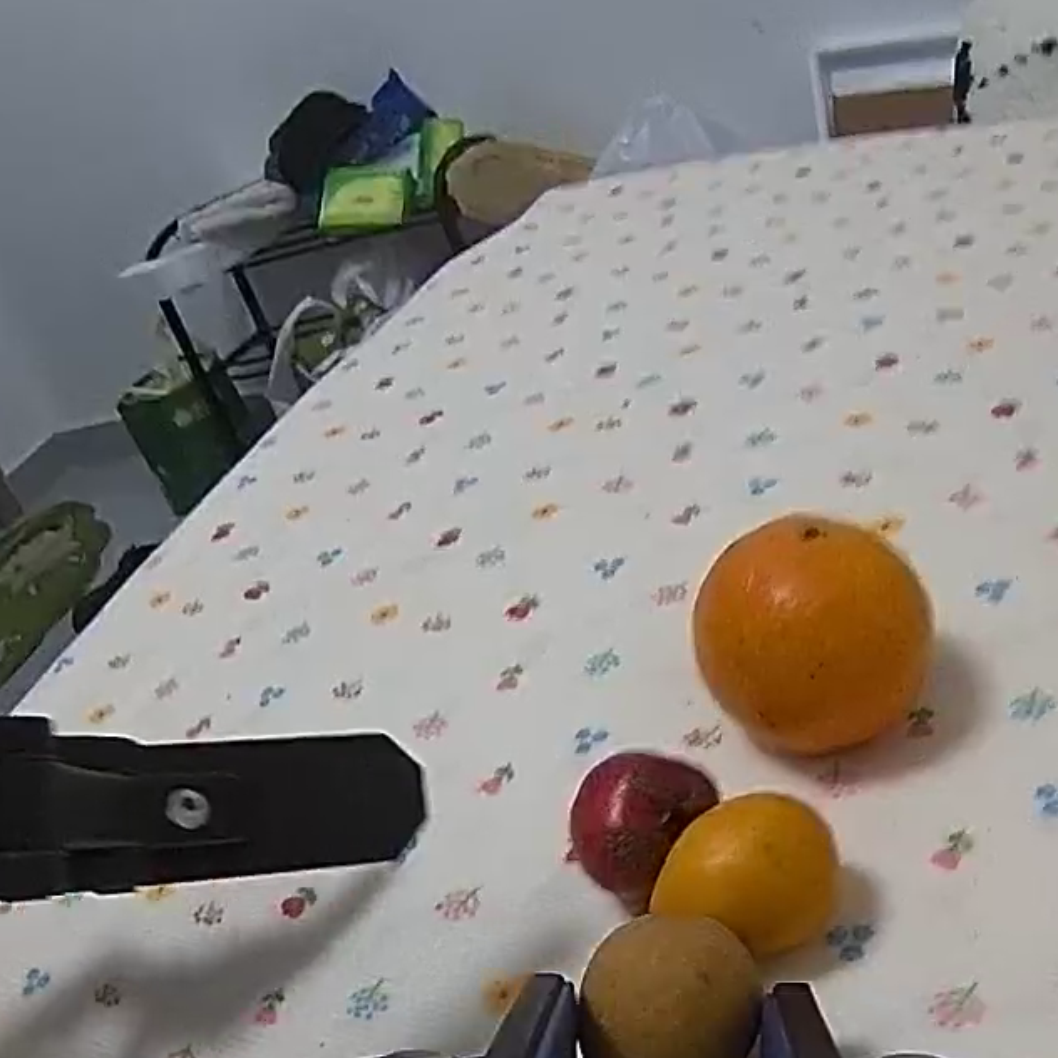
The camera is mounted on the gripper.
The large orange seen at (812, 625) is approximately 3.9 cm in width.
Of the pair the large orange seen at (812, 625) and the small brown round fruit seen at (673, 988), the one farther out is the large orange.
